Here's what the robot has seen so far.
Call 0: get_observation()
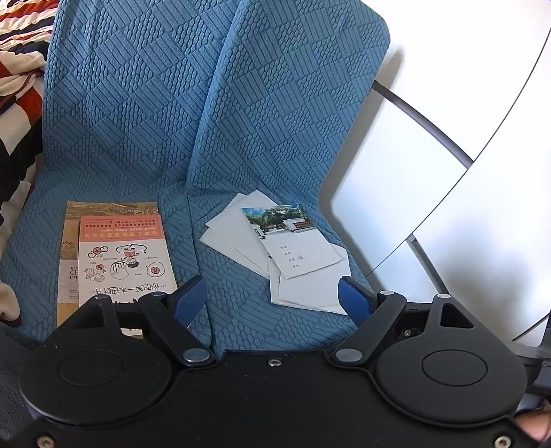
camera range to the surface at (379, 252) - 64 cm
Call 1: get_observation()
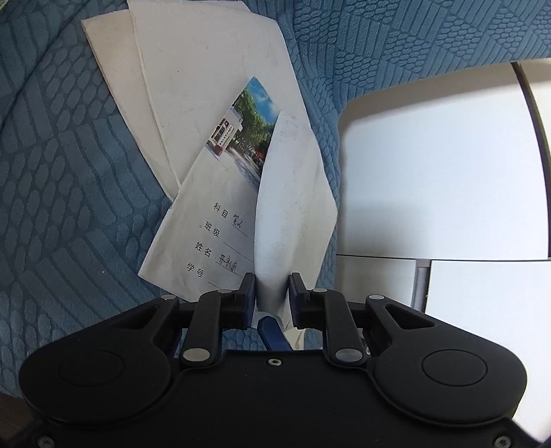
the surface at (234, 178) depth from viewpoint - 20 cm
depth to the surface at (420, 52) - 24 cm
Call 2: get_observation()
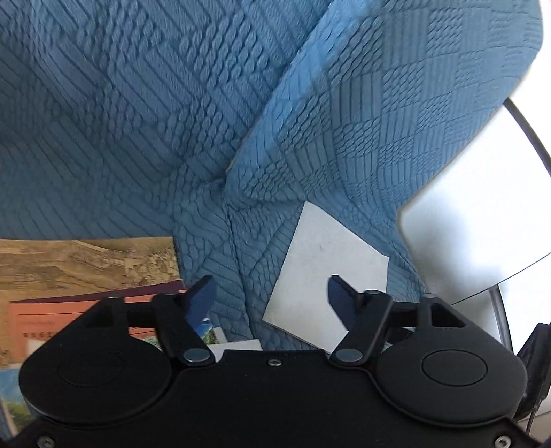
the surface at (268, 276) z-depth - 27 cm
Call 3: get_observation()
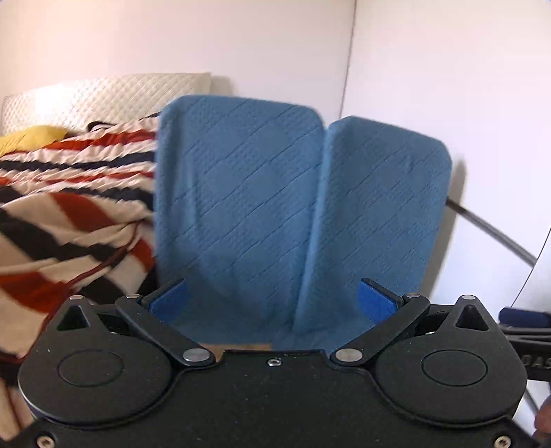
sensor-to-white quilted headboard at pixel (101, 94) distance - 108 cm
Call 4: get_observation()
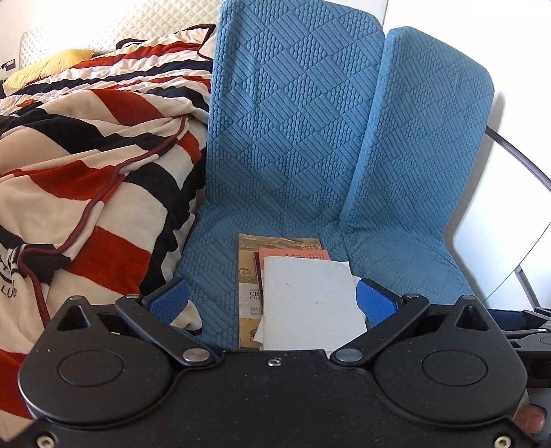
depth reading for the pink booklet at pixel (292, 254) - 53 cm
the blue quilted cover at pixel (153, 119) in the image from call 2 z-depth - 21 cm
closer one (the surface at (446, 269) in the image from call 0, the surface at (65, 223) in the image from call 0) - the surface at (65, 223) in the image from call 0
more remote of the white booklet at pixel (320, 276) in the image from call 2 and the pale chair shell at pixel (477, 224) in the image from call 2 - the pale chair shell
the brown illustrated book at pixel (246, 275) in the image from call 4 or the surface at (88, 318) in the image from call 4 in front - the surface at (88, 318) in the image from call 4
